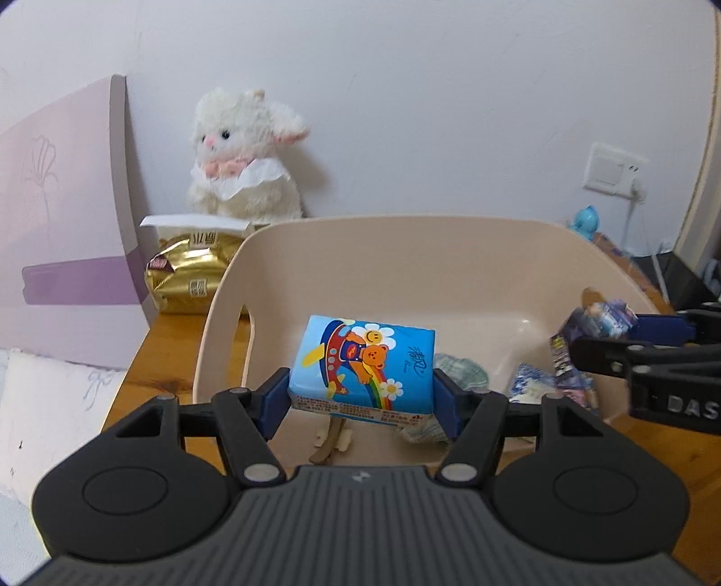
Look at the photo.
i need the depth for the blue cartoon tissue pack
Use mm. Leave out the unit.

141

The pink board or the white plush lamb: which one is farther away from the camera?

pink board

I'd like to know the width of the blue cartoon tissue pack. Use mm. Leave out the unit.

60

